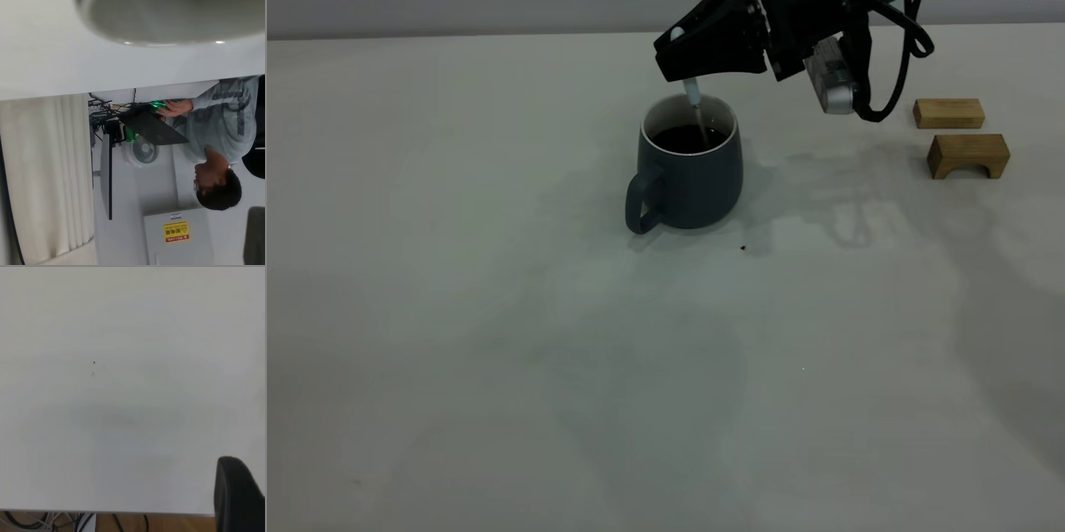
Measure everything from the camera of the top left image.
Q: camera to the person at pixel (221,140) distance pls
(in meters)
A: I'd estimate 1.9 metres.
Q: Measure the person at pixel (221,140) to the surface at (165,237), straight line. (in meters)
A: 1.4 metres or so.
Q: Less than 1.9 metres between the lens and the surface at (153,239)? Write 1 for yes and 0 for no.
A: 0
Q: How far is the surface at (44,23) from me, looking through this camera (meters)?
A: About 0.4 metres from the camera.
